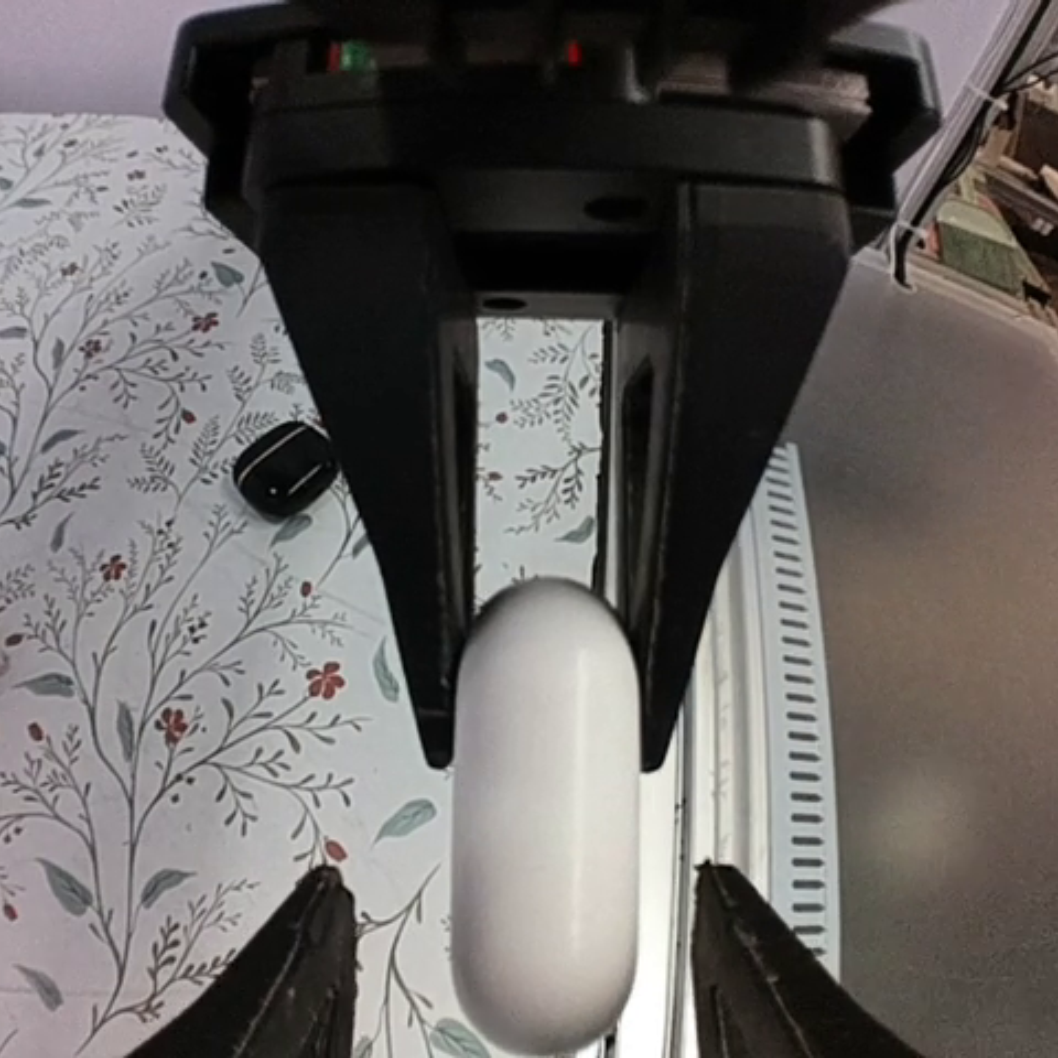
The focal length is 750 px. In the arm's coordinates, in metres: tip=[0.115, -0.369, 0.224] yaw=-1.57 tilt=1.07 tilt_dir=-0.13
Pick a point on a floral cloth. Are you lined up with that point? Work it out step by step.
Floral cloth: at (56, 847)
Where the gripper would land if it went straight down: (525, 899)
Error right in the picture ≈ -0.155 m
Error up in the picture ≈ 0.021 m
Picture right, in the arm's axes = (cos(yaw), sin(yaw)) = (cos(-1.57), sin(-1.57)) = (0.001, -1.000)
Picture up, in the arm's axes = (-sin(yaw), cos(yaw)) = (1.000, 0.001)
Move = error right · picture right + error up · picture up = -0.155 · (0.001, -1.000) + 0.021 · (1.000, 0.001) = (0.021, 0.155) m
Target = tip + move = (0.115, -0.369) + (0.021, 0.155) = (0.136, -0.214) m
Length of the move = √(0.021² + 0.155²) = 0.156 m
Lined up (within 0.02 m)? 0.156 ≥ 0.02, so no
